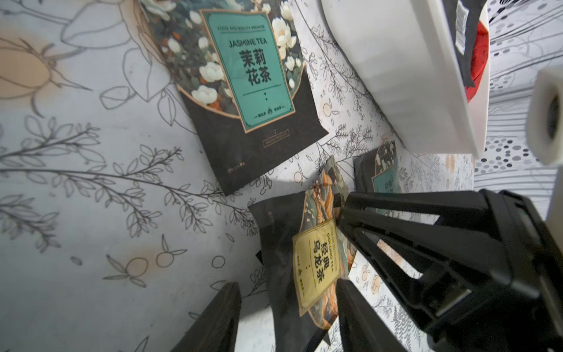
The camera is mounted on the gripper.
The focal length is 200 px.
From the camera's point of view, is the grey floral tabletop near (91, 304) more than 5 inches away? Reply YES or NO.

NO

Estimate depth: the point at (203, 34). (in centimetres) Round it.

The depth is 8 centimetres.

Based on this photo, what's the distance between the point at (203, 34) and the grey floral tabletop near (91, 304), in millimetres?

About 103 millimetres apart.

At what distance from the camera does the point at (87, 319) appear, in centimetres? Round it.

The depth is 7 centimetres.

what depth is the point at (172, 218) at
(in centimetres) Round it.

8 centimetres, roughly.

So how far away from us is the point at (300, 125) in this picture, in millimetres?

Estimated at 123 millimetres.

